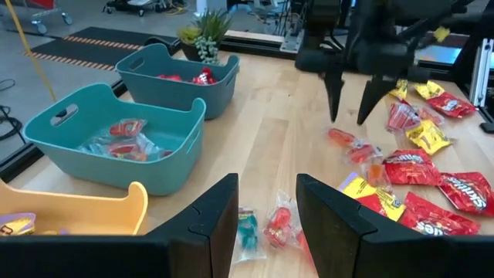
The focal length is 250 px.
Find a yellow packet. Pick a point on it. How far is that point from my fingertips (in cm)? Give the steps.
Where the fingertips would meet: pixel (272, 185), depth ≈ 11.0 cm
Yellow packet: pixel (426, 135), depth ≈ 41.3 cm
Ahead = object depth − fingertip depth = 41.3 − 11.0 = 30.3 cm
Right of the fingertips ≈ 28.6 cm
Down from the fingertips ≈ -2.9 cm
Total distance = √(ahead² + right² + down²) = √(30.3² + 28.6² + (-2.9)²) = 41.8 cm
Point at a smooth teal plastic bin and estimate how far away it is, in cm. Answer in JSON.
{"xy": [174, 128], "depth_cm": 40.1}
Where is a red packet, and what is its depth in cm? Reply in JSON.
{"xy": [465, 186], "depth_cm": 34.0}
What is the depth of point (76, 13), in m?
3.86
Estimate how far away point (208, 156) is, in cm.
38.9
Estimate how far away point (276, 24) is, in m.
3.23
